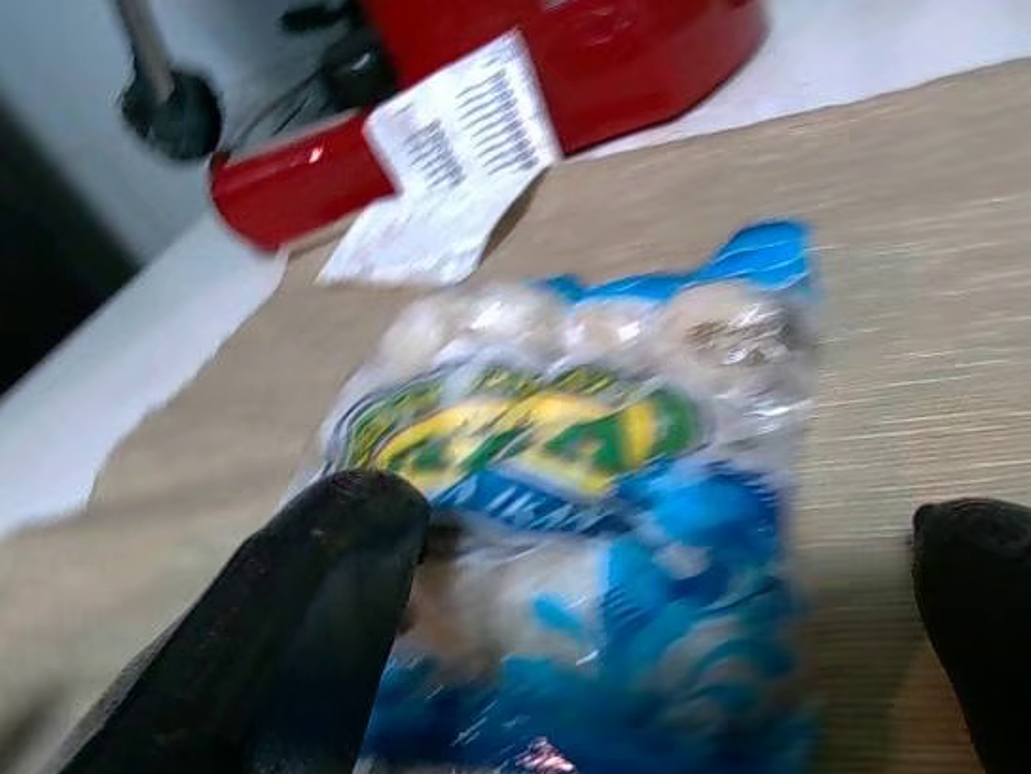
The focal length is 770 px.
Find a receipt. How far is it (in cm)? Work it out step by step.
Pixel: (461, 143)
Edge pixels: (354, 281), (528, 53)
Apparent size = √((528 - 354)² + (281 - 53)²) = 287 px
Real size ≈ 10.8 cm
Distance from the camera = focal length · real size / apparent size = 770 · 10.8 / 287 = 29.0 cm
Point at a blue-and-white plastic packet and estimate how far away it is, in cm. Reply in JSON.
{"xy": [599, 437], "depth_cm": 11.9}
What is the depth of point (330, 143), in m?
0.325
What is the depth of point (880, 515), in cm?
11.8
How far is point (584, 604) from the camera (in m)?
0.098
